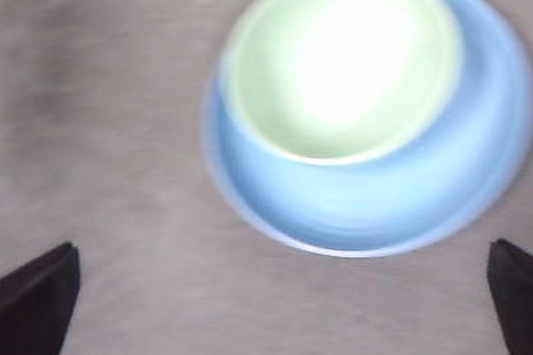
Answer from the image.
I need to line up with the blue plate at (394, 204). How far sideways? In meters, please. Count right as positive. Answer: 0.067
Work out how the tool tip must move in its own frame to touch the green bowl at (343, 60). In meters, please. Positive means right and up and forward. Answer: 0.041, -0.045, 0.304
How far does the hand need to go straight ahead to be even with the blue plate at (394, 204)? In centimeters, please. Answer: 22.0
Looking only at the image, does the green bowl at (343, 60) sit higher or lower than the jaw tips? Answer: Higher
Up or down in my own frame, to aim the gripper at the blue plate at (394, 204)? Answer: down
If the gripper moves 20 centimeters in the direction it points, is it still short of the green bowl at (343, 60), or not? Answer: Yes
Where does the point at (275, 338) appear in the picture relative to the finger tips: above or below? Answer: Below
